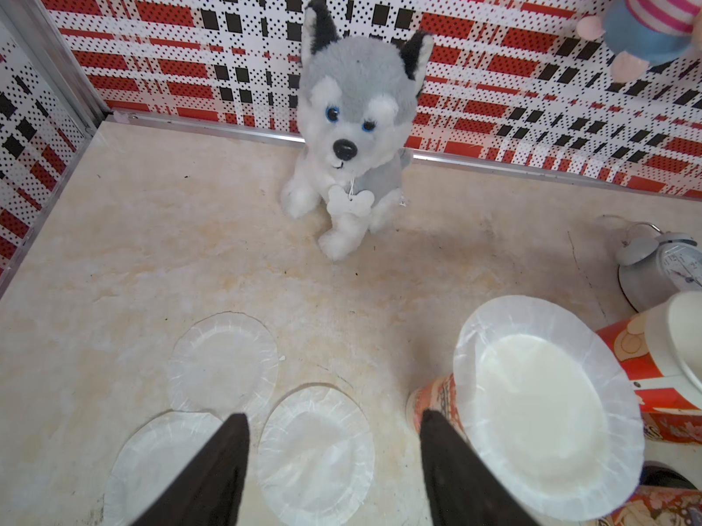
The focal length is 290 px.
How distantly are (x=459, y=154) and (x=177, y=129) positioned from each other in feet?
1.642

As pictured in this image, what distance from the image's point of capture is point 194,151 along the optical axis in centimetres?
44.6

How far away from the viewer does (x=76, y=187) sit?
0.385 meters

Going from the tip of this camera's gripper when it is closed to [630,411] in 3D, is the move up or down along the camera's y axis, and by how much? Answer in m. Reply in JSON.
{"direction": "down", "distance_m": 0.037}

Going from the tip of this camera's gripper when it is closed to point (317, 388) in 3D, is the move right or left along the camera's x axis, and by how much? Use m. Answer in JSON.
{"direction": "left", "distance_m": 0.032}

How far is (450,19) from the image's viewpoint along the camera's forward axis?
0.388 m

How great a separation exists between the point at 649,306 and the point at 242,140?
2.099 ft

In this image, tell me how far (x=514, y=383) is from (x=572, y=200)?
0.467 meters

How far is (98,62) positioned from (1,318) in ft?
1.152

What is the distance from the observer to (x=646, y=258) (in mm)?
446

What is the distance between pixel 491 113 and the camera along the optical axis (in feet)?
1.671

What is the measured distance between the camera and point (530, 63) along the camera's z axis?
0.438m

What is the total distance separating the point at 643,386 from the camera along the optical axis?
0.256 m

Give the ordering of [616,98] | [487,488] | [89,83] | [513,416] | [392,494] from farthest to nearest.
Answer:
[616,98] → [89,83] → [392,494] → [513,416] → [487,488]

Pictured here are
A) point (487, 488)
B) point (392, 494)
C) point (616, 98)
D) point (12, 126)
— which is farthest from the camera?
point (616, 98)

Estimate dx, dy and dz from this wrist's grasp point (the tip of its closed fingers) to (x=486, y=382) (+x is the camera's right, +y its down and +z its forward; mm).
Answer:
(90, 21, 97)

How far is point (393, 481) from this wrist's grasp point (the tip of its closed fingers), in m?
0.270

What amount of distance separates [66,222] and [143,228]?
9.5 centimetres

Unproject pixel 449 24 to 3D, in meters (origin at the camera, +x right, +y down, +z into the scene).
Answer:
(0.127, -0.293, 0.392)

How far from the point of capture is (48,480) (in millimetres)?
257

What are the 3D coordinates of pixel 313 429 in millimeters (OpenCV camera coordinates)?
(-40, 165, 314)

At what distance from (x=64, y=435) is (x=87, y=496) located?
6.0 cm

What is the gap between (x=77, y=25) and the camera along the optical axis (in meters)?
0.369

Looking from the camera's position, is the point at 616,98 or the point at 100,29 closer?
the point at 100,29

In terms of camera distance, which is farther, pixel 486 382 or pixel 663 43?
pixel 663 43

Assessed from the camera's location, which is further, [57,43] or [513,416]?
[57,43]

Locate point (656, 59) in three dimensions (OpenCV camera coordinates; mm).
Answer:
(310, -195, 319)
